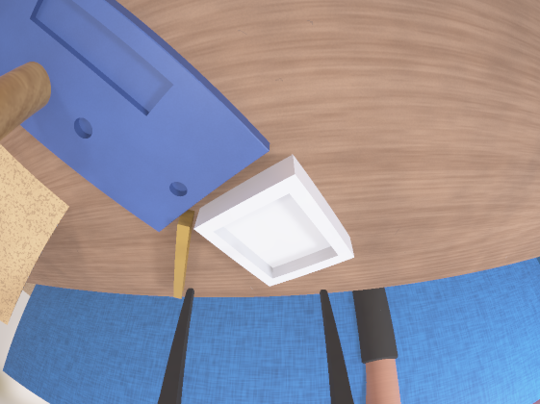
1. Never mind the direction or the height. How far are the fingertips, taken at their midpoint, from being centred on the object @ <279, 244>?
Around 12mm
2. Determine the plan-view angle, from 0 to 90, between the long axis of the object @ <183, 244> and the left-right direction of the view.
Around 71°
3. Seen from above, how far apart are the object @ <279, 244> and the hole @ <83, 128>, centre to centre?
Around 134mm
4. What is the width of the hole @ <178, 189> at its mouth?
Around 11mm
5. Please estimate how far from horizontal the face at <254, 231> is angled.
Around 0°
